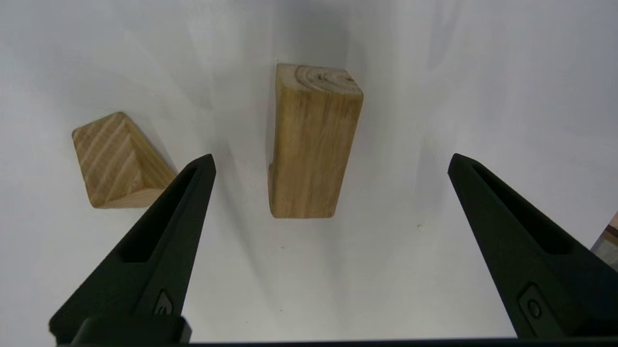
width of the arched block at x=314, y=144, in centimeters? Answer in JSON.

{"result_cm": 3.0}

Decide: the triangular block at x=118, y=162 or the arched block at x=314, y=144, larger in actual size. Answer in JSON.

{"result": "arched block"}

